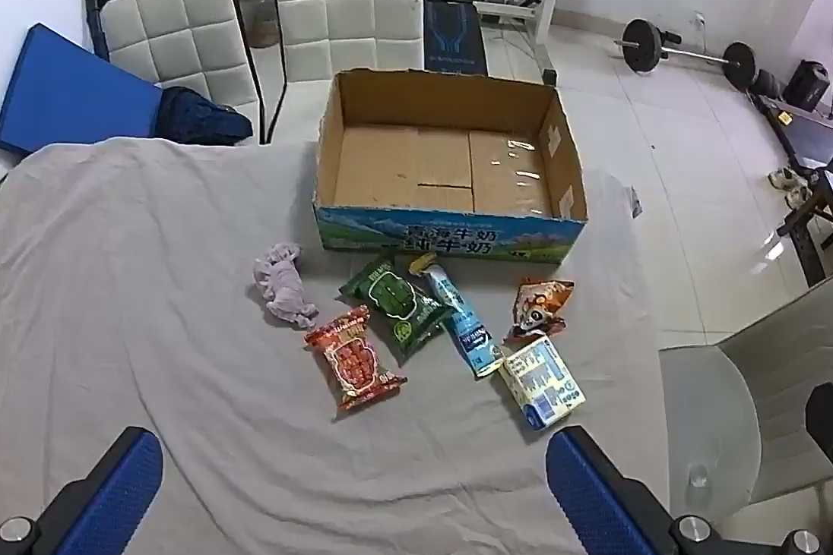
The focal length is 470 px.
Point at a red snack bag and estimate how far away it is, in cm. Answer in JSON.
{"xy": [364, 380], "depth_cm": 50.3}
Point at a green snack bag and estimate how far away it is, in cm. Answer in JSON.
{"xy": [415, 315], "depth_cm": 53.7}
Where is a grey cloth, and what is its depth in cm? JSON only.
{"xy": [106, 301], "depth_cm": 54.7}
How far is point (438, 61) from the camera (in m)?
1.64
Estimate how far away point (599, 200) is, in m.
0.64
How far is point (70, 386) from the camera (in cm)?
49.6
